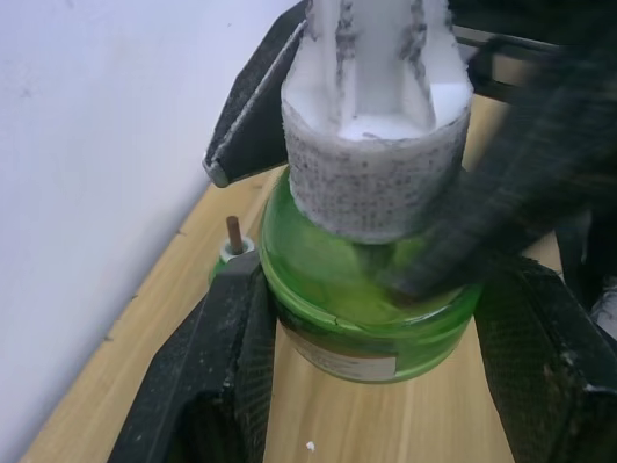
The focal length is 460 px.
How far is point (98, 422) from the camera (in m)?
0.252
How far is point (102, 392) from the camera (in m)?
0.265
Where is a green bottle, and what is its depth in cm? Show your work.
Location: (365, 312)
Opposite edges: (260, 246), (454, 348)
Size in pixels = sqrt((454 - 260)**2 + (348 - 246)**2) = 219 px
Physical size ~ 3.8 cm
Depth = focal length * physical size / size in pixels = 460 * 3.8 / 219 = 8.0 cm
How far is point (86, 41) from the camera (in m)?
0.260
